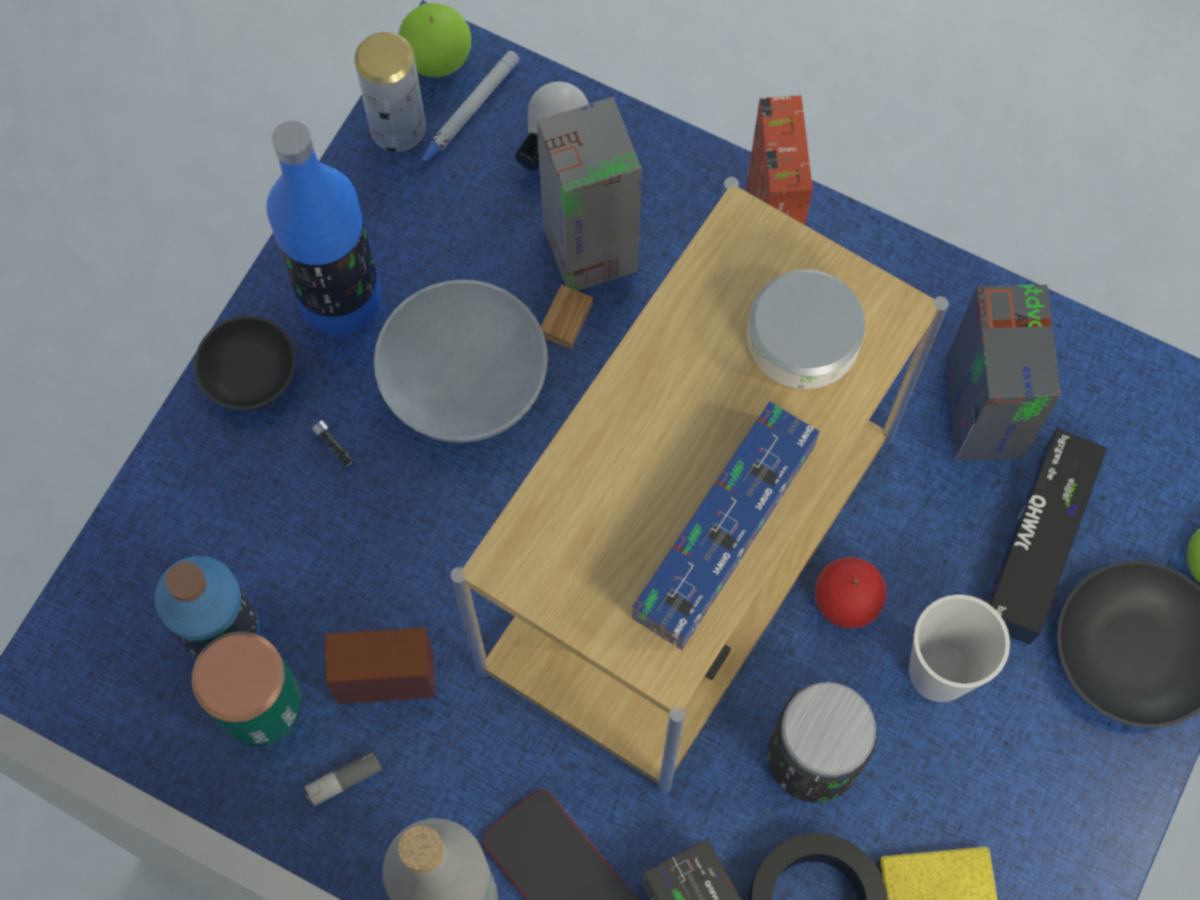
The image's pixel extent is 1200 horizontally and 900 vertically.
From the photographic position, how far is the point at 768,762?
1.64 metres

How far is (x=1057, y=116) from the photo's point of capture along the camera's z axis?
8.992ft

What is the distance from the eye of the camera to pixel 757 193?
1.73m

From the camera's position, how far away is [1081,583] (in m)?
1.67

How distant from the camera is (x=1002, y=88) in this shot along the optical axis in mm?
2756

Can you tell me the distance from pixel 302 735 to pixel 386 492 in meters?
0.23

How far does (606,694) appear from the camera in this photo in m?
1.65

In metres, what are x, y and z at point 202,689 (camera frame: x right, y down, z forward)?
(-0.319, 0.192, 1.559)

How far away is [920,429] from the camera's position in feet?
5.74

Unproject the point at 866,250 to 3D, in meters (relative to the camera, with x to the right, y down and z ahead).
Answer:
(0.248, -0.186, 1.810)

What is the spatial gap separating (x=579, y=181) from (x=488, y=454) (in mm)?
276

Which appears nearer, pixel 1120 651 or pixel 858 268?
pixel 858 268

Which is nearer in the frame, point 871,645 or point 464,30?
point 871,645

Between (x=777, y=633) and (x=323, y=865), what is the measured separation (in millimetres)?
433

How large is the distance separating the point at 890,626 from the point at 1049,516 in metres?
0.17

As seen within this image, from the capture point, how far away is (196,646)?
1.61 m
